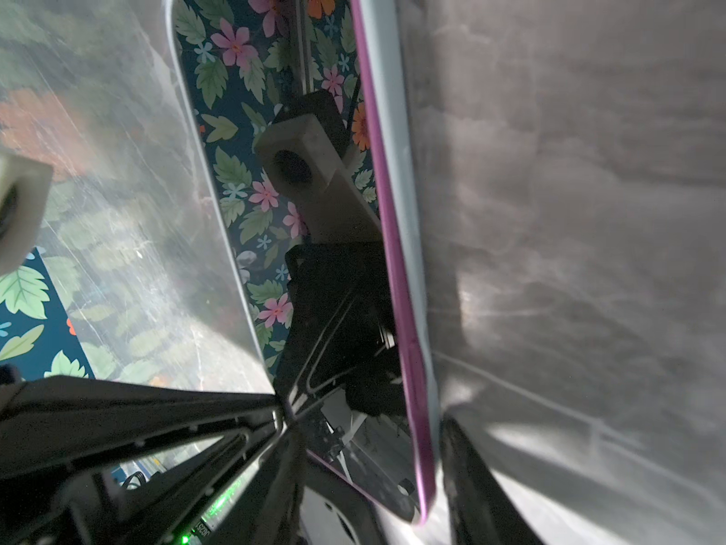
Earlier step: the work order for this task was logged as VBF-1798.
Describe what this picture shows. A black gripper holds a thin, glossy, purple-edged item that reflects its surroundings, next to a grey surface with pale lines and a dark blue floral pattern.
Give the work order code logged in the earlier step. The work order code is VBF-1798.
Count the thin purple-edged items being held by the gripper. Just one.
The spot at (577, 384) is how far from the camera? Measure in inches. Reply in plain English. About 2.7 inches.
What's the camera depth reading for the purple-edged glossy phone @ (404, 330)? Measure in inches. Reply in plain English. 3.2 inches or so.
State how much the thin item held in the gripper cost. The photo doesn't show what the held item cost, so I can't tell.
